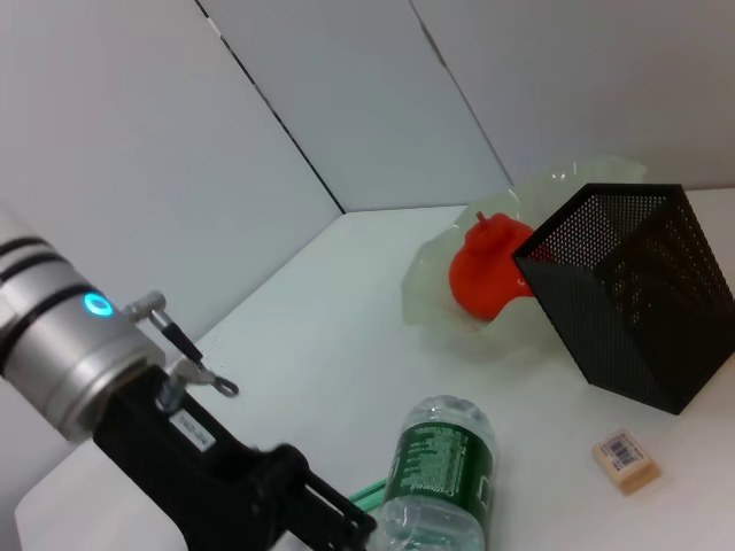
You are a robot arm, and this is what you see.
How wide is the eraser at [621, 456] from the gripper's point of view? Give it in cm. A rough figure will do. about 3 centimetres
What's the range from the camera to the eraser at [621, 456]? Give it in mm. about 379 millimetres
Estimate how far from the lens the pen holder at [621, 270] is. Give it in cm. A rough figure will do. about 36 centimetres
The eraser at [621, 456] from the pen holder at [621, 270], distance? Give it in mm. about 102 millimetres
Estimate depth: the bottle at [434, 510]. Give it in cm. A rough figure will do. about 37 centimetres
